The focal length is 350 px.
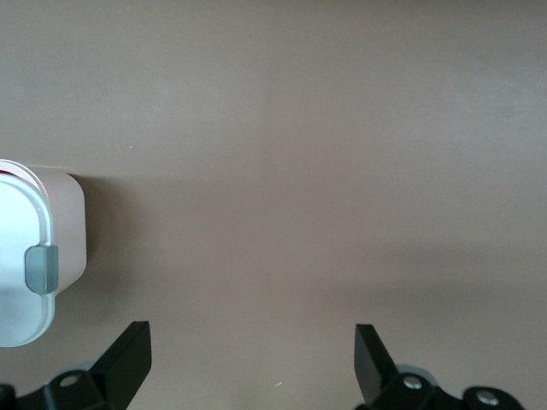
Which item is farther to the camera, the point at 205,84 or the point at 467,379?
the point at 467,379

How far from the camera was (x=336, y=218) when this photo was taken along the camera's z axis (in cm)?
59.1

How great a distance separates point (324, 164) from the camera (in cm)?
58.0

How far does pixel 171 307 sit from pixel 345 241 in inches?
13.05

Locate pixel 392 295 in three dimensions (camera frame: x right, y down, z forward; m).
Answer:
(0.209, 0.159, 0.605)

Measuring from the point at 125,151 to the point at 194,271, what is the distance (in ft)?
0.77

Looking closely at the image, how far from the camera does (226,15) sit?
55.4cm

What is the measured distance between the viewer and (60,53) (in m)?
0.57

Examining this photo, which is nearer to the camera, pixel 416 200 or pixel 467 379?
pixel 416 200

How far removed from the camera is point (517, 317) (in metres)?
0.60

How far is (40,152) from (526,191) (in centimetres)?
82.5

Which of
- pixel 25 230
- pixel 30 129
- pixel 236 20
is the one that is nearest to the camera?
pixel 25 230

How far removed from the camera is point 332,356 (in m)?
0.62

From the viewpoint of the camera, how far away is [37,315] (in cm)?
47.4

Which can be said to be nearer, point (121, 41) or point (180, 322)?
point (121, 41)

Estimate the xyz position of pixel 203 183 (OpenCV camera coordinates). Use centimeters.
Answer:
(-11.8, -3.6, 59.2)

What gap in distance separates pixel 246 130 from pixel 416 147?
281 mm

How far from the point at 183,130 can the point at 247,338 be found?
15.00 inches

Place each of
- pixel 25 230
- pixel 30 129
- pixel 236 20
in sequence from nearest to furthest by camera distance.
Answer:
pixel 25 230
pixel 236 20
pixel 30 129

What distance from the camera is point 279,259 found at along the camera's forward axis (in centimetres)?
60.4

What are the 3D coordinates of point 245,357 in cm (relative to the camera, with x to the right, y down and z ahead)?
(-5.1, 27.8, 63.1)

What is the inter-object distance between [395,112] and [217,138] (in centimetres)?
29.6

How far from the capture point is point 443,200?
0.58 meters
